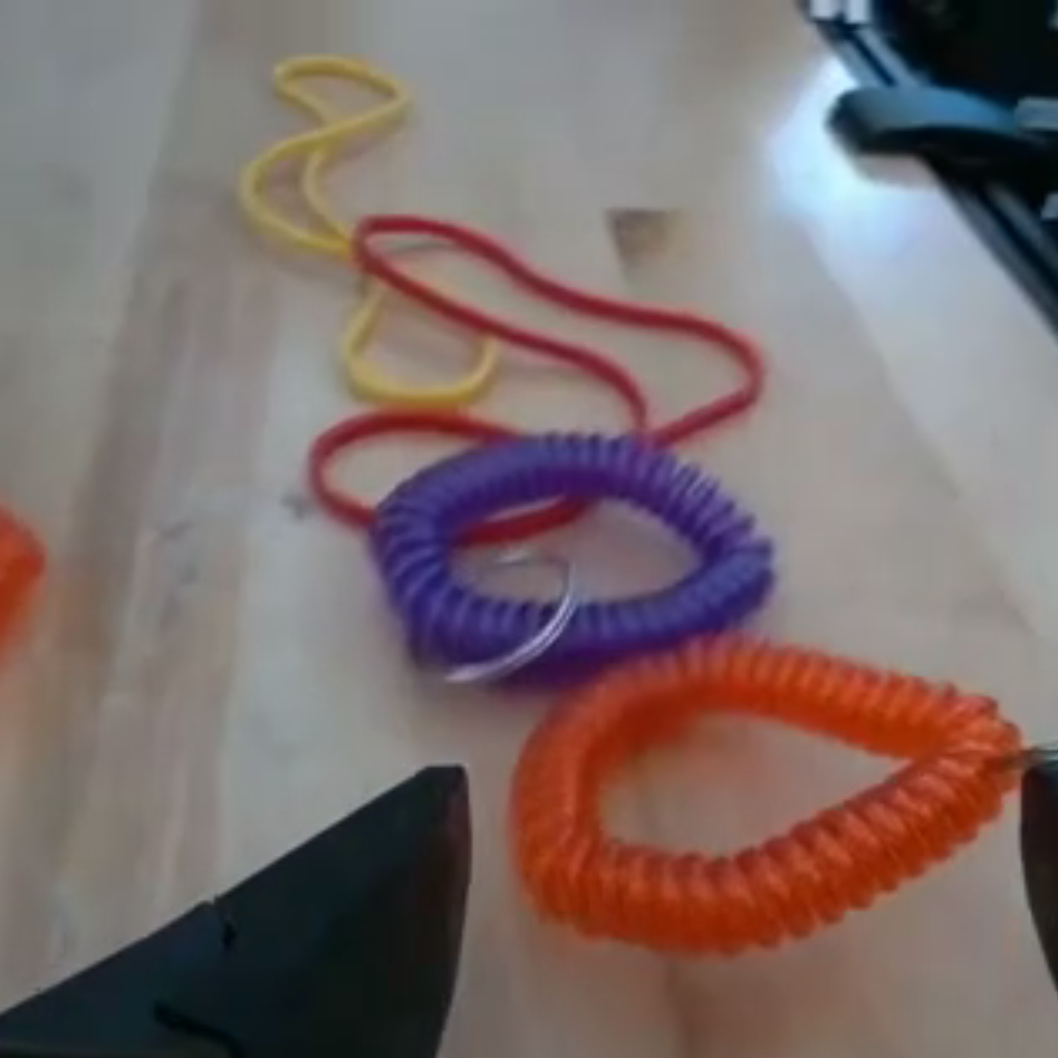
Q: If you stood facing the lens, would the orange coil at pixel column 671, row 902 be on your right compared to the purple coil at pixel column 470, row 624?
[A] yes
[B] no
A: [B] no
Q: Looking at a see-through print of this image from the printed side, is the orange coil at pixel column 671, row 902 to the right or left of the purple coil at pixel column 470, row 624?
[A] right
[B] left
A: [A] right
